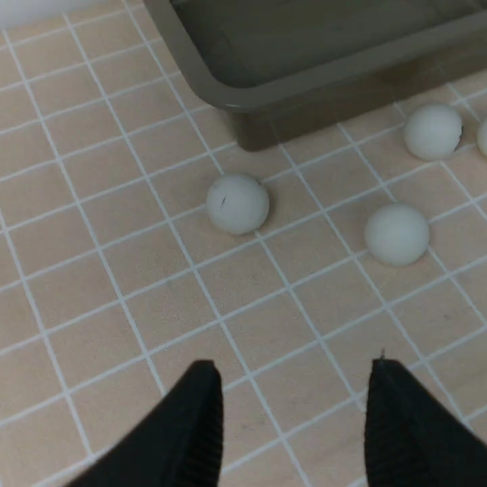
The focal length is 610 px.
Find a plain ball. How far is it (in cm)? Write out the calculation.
Position in the image: (433, 127)
Endpoints: (404, 131), (462, 131)
Span in pixels = 462 - 404 = 58 px
Actual span: about 3.8 cm
Distance = focal length * actual span / span in pixels = 610 * 3.8 / 58 = 40.0 cm
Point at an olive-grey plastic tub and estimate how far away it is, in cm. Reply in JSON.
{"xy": [391, 46], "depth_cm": 36.6}
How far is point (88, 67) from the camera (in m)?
0.47
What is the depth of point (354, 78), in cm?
35.7
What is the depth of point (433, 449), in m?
0.08
